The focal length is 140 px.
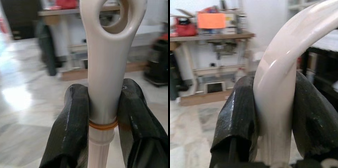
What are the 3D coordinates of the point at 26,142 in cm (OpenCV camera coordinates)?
(-38.2, 38.8, 97.8)

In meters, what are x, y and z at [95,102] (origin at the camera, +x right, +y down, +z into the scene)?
(0.007, 0.011, 0.084)

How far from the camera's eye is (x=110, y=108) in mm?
85

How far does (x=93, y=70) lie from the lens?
0.243ft

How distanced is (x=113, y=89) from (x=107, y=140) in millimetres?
49

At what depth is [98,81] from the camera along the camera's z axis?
0.247 ft

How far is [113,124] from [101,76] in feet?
0.126

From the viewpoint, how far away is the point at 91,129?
9.4cm

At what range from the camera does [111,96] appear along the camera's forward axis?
80 mm

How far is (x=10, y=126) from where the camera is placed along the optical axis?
1.108 m

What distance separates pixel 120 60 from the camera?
0.069 meters

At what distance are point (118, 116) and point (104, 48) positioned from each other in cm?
4.6

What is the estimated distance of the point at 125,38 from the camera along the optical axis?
63 mm

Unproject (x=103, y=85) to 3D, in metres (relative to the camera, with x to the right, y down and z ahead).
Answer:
(0.011, 0.001, 0.076)

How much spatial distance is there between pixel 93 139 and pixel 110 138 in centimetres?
1.6

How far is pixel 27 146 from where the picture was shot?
951 mm
